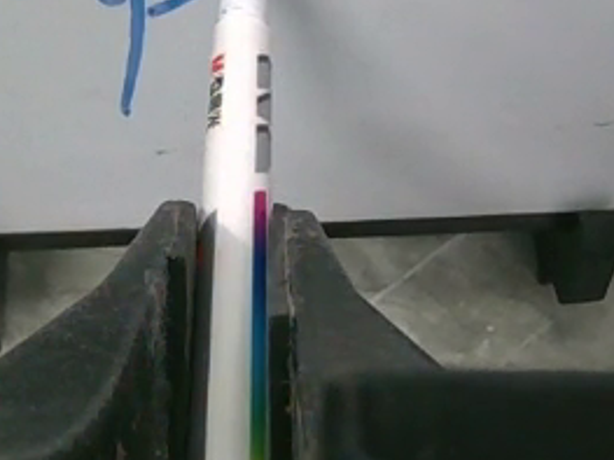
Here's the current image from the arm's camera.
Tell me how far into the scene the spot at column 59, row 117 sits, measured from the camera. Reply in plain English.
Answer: It's about 219 mm away.
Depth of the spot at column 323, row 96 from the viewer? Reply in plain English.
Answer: Roughly 225 mm from the viewpoint.
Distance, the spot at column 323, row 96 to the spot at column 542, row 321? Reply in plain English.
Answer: ~107 mm
